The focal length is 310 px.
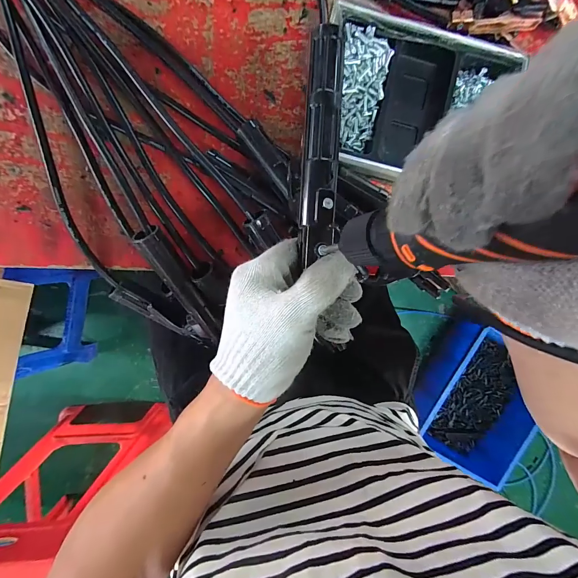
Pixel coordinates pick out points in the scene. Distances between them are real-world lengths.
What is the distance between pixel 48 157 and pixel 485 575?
503mm

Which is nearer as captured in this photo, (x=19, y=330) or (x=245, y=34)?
(x=245, y=34)

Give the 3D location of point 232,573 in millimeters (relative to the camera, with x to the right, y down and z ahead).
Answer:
(-40, 201, 221)

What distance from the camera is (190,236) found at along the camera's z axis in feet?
1.091

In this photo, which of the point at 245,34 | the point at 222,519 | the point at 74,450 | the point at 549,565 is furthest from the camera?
the point at 74,450

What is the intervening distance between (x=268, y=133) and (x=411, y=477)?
0.380 m

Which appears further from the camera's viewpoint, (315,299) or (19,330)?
(19,330)

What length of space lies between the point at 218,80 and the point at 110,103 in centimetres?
11.6

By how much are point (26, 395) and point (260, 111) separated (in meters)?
1.236

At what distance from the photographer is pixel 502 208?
3.62 inches

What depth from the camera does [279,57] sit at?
1.152 feet

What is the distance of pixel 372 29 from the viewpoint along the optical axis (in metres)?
0.323

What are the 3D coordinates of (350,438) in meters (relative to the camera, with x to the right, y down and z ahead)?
(0.061, 0.151, 0.314)

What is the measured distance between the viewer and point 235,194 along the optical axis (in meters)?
0.336

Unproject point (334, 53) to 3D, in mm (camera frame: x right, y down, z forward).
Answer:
(36, -184, 245)

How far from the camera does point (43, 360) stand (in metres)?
0.929

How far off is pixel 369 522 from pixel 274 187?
0.314 meters

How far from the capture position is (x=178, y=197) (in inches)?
14.14

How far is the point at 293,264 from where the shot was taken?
249 millimetres

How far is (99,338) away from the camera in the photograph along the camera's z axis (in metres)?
1.077

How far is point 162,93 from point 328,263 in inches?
10.91

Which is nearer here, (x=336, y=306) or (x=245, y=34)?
(x=336, y=306)

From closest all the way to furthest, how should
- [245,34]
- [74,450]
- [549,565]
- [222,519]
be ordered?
[549,565] → [222,519] → [245,34] → [74,450]
